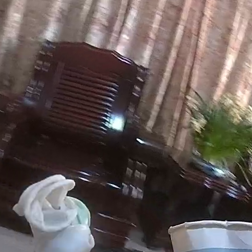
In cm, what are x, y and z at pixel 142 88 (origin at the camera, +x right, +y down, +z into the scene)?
(11.1, -23.5, 174.8)

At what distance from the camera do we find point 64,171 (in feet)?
3.839

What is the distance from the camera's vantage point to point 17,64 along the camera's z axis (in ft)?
5.997

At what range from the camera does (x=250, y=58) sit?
6.626 feet

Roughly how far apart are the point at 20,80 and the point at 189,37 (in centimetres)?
122.4

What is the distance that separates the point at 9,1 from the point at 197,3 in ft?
4.306

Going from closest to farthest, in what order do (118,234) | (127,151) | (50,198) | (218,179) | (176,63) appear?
(50,198), (118,234), (127,151), (218,179), (176,63)

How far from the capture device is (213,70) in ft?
6.552

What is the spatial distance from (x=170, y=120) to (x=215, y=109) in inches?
21.50

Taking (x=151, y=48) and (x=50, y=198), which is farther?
(x=151, y=48)

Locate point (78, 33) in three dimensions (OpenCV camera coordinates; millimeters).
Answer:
(-291, -659, 1868)

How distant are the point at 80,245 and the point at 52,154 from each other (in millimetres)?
1321

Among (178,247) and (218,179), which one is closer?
(178,247)

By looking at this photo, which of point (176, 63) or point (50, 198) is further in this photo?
point (176, 63)

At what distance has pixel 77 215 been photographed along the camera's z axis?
0.386 ft

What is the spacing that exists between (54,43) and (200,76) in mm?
1022

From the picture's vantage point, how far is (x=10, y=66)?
5.963ft

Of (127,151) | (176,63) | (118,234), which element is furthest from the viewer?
(176,63)

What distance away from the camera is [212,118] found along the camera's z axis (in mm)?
1456

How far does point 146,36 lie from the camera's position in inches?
73.73

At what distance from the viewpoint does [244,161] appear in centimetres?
185.0

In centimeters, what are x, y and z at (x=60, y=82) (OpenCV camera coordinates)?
(-39.4, -28.2, 172.9)

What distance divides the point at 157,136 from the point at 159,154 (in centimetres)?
11.0
